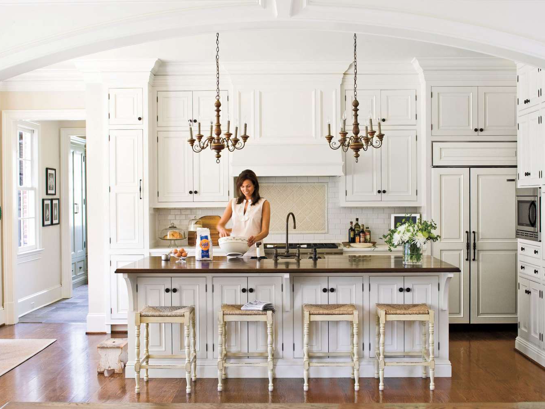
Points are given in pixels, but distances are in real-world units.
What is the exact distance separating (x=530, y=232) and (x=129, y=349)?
3.71 m

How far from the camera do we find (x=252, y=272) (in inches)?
149

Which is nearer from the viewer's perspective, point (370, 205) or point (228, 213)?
point (228, 213)

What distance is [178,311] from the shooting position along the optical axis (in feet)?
12.3

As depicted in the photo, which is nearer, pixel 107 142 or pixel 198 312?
pixel 198 312

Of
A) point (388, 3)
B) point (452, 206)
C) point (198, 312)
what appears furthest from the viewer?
point (452, 206)

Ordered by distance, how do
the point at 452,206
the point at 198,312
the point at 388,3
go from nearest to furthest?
the point at 388,3 → the point at 198,312 → the point at 452,206

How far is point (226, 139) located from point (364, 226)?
2.66m

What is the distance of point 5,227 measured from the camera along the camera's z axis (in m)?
5.95

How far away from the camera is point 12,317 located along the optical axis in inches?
235

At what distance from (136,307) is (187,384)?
75 cm

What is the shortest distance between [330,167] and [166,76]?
84.6 inches

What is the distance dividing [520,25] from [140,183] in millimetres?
4043

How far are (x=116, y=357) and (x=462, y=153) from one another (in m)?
4.10

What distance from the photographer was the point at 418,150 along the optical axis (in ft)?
18.3

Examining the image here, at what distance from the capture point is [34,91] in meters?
5.94

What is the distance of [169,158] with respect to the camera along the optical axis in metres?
5.69

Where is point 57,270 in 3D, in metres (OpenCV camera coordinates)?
(-3.21, 0.99, 7.40)

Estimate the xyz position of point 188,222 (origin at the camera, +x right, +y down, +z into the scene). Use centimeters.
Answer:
(-103, 22, 604)

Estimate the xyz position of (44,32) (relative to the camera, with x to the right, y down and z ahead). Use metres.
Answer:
(-1.40, -1.06, 3.05)

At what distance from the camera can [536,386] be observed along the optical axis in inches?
149

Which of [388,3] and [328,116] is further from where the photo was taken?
[328,116]

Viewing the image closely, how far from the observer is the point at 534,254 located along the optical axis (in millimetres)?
4355
